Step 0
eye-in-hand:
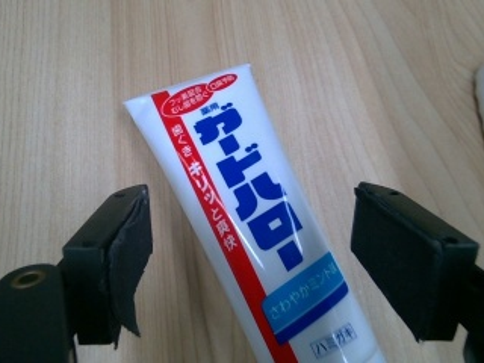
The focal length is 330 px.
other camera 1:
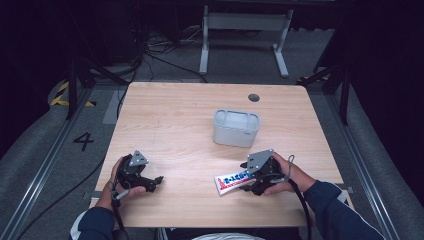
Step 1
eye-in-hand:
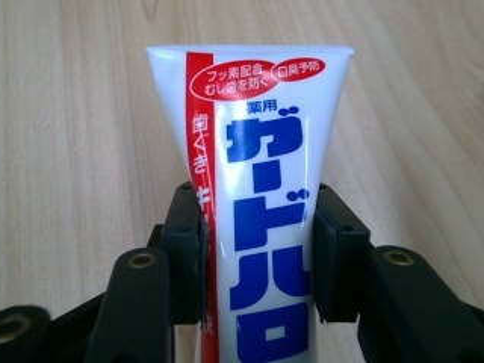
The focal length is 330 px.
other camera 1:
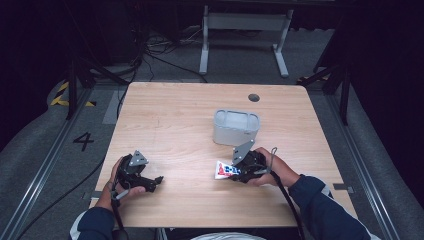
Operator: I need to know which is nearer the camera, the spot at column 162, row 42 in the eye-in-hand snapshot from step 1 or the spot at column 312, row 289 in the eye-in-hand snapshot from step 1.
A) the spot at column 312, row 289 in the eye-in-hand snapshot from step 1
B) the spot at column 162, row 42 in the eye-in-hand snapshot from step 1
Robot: A
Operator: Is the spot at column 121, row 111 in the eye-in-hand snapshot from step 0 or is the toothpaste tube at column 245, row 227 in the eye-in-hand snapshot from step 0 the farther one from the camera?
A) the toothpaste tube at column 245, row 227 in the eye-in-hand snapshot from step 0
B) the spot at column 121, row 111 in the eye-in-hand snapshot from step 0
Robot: B
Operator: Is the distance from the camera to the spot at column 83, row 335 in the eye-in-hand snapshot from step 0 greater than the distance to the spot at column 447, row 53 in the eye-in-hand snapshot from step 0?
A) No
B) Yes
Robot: A
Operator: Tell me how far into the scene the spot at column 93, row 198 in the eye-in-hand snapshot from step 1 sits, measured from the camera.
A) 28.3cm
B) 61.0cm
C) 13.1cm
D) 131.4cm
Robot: C
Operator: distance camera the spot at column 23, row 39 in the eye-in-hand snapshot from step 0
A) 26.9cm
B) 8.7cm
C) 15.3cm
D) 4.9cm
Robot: C
